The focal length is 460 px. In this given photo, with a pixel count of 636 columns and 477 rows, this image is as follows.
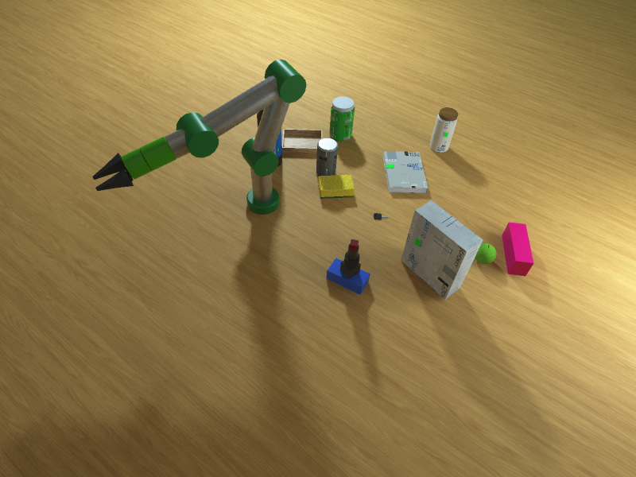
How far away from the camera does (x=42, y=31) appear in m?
2.115

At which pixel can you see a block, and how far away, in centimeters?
(344,281), 124.6 centimeters

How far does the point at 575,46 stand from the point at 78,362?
243.2 cm

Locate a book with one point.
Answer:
(405, 172)

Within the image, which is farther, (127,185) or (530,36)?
(530,36)

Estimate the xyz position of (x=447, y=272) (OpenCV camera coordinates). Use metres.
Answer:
(0.332, 0.086, 1.184)

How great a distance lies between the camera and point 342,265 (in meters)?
1.229

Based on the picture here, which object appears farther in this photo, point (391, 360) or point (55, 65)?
point (55, 65)

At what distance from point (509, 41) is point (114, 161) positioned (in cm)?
193.9

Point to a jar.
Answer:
(444, 129)

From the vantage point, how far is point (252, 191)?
56.84 inches

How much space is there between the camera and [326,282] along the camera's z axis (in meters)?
1.273

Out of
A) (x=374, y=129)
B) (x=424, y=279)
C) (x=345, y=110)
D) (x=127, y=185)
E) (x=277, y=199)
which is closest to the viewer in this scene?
(x=127, y=185)

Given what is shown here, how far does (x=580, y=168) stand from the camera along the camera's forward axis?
1625mm

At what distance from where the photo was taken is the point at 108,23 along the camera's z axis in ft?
7.173

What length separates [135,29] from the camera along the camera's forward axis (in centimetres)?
215.6

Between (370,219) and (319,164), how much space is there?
0.251m

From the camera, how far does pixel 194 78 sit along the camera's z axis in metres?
1.909

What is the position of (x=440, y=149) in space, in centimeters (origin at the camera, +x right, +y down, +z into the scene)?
(43.4, -31.3, 163.7)

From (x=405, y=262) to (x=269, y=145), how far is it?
0.503 metres
